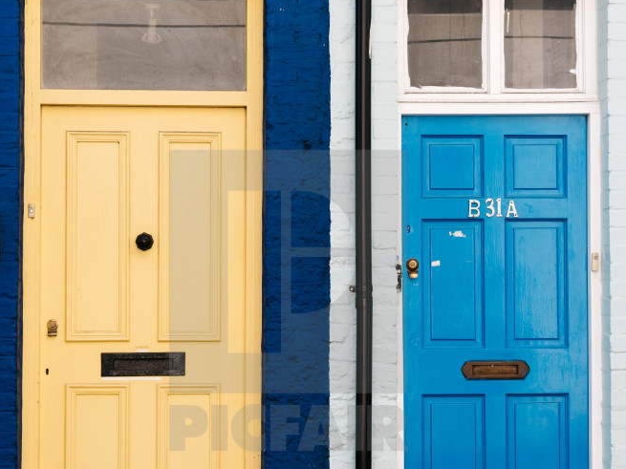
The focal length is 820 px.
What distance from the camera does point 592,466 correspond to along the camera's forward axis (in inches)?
168

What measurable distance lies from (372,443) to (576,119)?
6.48 ft

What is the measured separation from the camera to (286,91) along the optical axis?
410 centimetres

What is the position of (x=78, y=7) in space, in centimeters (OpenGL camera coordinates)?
(-120, 116, -420)

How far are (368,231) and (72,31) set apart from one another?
1.82 metres

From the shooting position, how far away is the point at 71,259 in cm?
412

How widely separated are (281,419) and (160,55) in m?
1.95

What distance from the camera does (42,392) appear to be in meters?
4.09

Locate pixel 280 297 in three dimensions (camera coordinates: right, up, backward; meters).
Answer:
(-0.16, -0.31, -4.05)

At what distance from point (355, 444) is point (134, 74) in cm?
218

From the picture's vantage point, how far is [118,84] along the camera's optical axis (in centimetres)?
419

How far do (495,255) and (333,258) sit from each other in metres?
0.87

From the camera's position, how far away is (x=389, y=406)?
4.11 m

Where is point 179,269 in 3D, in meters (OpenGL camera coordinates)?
(-0.68, -0.18, -4.17)

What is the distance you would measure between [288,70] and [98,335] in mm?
1640

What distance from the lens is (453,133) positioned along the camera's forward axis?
14.1 feet

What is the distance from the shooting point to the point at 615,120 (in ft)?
13.8

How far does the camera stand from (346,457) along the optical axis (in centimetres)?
406
